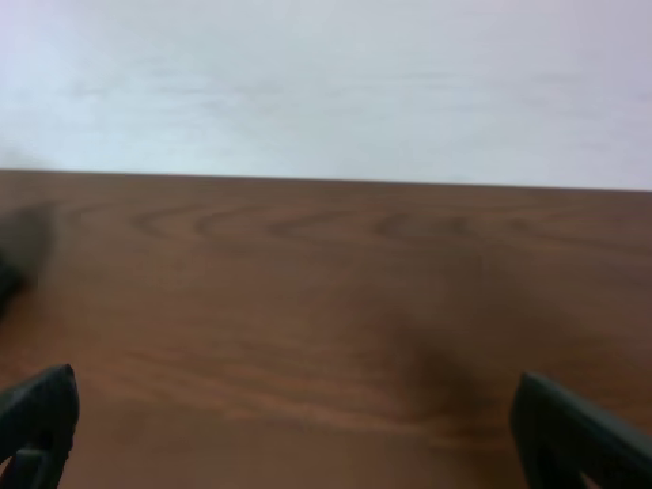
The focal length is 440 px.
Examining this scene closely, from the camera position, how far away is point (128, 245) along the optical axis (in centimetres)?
57.5

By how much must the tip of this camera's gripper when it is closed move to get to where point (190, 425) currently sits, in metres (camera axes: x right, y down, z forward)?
(-0.121, 0.136, 0.311)

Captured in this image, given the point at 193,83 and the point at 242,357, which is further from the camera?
the point at 193,83

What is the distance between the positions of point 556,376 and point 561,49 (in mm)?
324

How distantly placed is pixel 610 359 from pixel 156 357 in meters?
0.448

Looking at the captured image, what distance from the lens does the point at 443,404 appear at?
41.0 cm

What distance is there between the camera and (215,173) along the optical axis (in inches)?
25.80

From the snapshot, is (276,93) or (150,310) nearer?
(150,310)

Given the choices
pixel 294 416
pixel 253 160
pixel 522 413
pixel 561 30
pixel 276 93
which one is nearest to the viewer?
pixel 522 413

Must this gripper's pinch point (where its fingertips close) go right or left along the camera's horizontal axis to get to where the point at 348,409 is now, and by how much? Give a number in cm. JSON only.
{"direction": "right", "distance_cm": 2.7}

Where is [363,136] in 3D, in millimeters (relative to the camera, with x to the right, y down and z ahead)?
(47, -139, 570)

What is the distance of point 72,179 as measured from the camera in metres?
0.683

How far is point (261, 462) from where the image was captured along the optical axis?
0.381m

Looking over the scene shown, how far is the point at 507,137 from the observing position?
54.5 centimetres

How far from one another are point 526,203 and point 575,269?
114 millimetres

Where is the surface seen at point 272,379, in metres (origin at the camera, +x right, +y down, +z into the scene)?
(-0.054, 0.134, 0.435)

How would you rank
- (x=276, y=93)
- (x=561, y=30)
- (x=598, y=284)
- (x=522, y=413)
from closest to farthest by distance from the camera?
(x=522, y=413) → (x=561, y=30) → (x=598, y=284) → (x=276, y=93)

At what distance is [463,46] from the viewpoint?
472 millimetres

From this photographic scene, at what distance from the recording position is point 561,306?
0.475m

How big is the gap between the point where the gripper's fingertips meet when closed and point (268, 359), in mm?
369

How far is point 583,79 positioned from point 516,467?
15.41 inches

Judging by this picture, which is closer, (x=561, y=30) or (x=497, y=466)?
(x=497, y=466)

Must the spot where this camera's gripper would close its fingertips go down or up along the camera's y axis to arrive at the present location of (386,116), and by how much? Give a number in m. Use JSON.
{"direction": "up", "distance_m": 0.191}

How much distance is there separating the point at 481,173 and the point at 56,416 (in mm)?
578

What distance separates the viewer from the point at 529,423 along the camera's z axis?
0.303 ft

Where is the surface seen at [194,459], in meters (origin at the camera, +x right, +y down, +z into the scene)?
(-0.117, 0.192, 0.384)

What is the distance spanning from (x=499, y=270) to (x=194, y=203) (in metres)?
0.411
